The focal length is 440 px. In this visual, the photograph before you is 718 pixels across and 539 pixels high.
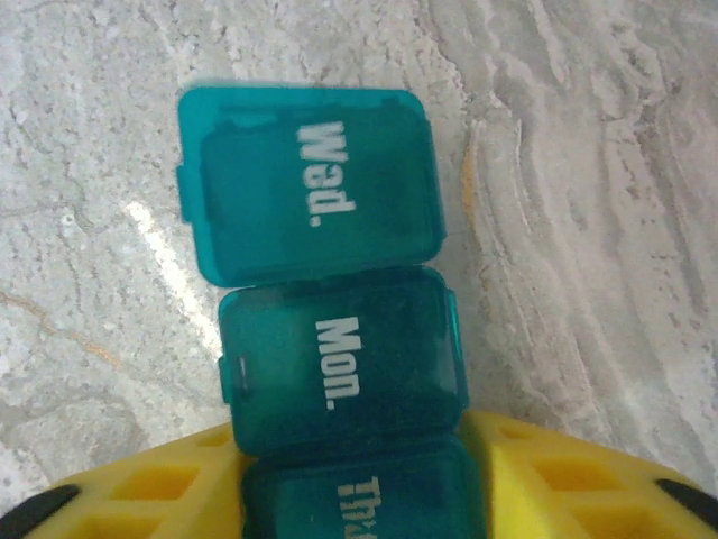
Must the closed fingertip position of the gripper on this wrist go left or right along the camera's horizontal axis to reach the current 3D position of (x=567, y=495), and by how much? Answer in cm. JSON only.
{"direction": "right", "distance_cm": 2.7}

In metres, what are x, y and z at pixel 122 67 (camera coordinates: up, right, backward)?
(0.047, -0.056, -0.102)

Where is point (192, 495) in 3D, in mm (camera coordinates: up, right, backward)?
(-32, -24, -61)

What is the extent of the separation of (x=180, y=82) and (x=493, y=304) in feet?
0.28

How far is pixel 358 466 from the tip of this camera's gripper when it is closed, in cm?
2.4

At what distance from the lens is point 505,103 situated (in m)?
0.09

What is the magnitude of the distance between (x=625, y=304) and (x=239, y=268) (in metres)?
0.08

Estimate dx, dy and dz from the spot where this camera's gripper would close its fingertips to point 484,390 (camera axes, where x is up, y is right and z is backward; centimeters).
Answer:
(0.9, 2.6, -0.2)

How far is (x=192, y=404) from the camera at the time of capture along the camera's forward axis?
0.331ft

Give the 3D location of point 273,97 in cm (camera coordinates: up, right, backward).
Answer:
(2.6, -1.3, -6.6)

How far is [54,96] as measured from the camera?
0.340ft

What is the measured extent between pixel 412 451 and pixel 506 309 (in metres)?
0.04

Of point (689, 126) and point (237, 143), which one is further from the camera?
point (689, 126)

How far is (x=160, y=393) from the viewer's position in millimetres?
102

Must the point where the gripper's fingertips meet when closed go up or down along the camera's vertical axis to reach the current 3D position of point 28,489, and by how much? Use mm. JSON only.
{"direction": "down", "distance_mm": 18}

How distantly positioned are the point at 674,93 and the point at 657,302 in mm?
44

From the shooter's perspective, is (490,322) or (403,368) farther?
(490,322)

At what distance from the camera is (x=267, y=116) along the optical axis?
0.07 meters

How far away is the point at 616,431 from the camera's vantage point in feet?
0.30

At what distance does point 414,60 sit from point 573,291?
0.06 metres

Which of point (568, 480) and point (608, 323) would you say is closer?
point (568, 480)

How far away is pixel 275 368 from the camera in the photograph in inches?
2.74

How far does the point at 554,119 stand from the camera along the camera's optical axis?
0.305ft

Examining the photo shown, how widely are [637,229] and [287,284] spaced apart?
7.4 centimetres

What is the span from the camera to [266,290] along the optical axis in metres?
0.07
